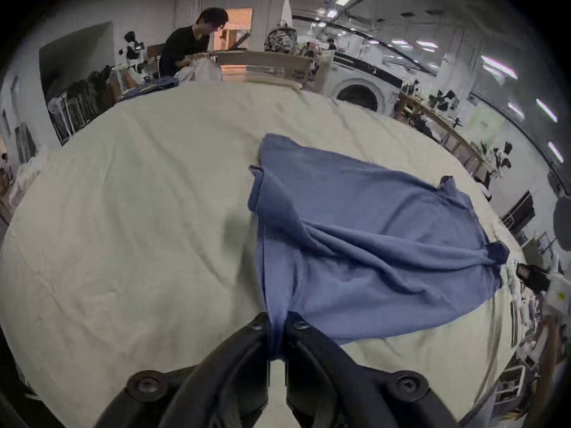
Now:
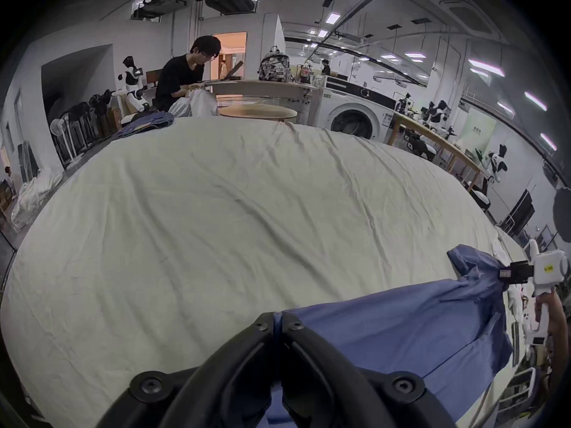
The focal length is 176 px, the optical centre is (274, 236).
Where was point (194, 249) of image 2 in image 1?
[202, 170]
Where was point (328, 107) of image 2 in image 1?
[334, 80]
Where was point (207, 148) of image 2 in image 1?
[215, 102]
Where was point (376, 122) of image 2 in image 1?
[382, 99]
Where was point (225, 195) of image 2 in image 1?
[235, 133]
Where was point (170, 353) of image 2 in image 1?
[166, 267]
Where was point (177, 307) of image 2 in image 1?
[180, 220]
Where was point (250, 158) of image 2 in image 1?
[258, 109]
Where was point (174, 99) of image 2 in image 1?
[178, 69]
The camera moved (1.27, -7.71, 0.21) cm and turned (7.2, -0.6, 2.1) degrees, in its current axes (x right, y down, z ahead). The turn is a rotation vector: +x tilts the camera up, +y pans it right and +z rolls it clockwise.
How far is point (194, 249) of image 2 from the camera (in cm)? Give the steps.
In image 1: (202, 170)
Lens distortion: too large to triangulate
Depth ≈ 23.1 cm
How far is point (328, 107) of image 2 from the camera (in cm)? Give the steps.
In image 1: (334, 80)
Lens distortion: too large to triangulate
Depth ≈ 101.9 cm
